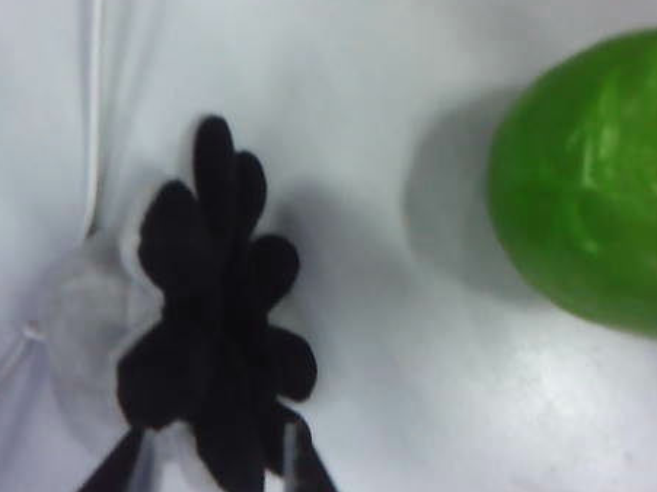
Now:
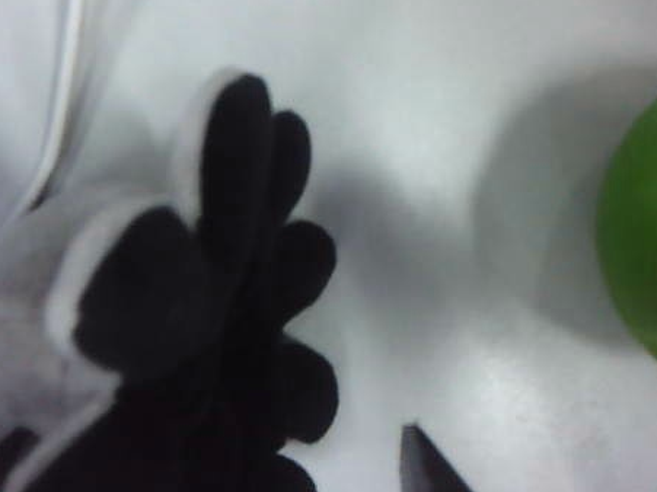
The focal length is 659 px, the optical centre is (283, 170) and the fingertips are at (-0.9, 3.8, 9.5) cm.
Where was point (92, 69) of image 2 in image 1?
[112, 142]
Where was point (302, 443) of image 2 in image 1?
[292, 400]
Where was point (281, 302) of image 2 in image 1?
[263, 293]
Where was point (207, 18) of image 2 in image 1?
[189, 93]
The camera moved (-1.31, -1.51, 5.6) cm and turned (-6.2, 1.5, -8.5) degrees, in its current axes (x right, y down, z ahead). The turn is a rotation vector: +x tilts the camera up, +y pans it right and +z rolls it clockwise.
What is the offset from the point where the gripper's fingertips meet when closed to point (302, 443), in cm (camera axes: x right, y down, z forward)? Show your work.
Same point in image 1: (292, 400)
Lens distortion: small
With the camera's turn undone = (292, 400) rotated by (6.2, -1.5, 8.5) degrees = (247, 321)
Disparity in y = 321 − 443 = -122 px
Pixels from centre = 321 − 170 = 151 px
Depth = (focal length × move down − pixels from centre × move ahead) ÷ disparity = (659 × (-1.51) − 151 × 5.6) ÷ (-122) = (-995.09 − 845.6) ÷ (-122) = -1840.69 ÷ (-122) = 15.1 cm
Right of the camera = (x − centre x) × depth ÷ focal length = (302 − 283) × 15.1 ÷ 659 = 0.4 cm
Down from the camera = (y − centre y) × depth ÷ focal length = (443 − 170) × 15.1 ÷ 659 = 6.3 cm
From the fingertips = (right, down, depth) − fingertips = (0.4, 6.3, 15.1) − (-0.9, 3.8, 9.5) = (1.3, 2.5, 5.6) cm
Is that point where the fingertips would close? no
